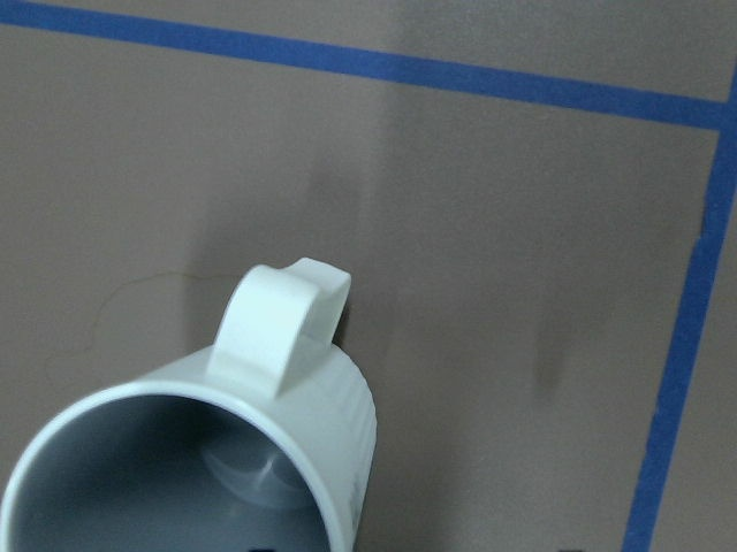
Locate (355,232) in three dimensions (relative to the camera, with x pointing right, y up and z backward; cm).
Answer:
(-0.6, 1.6, -20.7)

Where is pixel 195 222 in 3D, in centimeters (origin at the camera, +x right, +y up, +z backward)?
(-7.0, 2.1, -21.4)

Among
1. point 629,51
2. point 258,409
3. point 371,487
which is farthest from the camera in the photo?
point 371,487

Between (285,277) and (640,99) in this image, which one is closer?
(285,277)

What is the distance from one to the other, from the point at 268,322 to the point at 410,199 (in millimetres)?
96

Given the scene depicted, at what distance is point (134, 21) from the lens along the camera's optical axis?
210 mm

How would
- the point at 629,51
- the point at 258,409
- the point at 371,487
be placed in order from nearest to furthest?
1. the point at 258,409
2. the point at 629,51
3. the point at 371,487

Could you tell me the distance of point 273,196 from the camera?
20.9 centimetres

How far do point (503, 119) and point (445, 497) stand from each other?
148mm

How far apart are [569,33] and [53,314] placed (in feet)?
0.76

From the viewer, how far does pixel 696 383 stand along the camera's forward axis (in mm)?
196

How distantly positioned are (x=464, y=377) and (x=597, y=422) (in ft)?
0.17

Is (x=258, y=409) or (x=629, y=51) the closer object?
(x=258, y=409)

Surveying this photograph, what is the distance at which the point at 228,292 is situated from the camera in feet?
0.70

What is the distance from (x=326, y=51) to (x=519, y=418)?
0.521 ft

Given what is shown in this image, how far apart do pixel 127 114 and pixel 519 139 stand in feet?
0.51

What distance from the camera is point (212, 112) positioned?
8.25 inches

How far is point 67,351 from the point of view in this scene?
0.22 m

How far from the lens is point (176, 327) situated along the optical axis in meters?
0.22

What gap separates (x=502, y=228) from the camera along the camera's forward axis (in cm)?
20.0

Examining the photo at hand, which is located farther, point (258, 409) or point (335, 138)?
point (335, 138)

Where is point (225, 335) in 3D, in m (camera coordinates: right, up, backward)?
(-0.034, -0.015, -0.127)

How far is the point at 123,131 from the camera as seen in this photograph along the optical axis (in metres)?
0.21
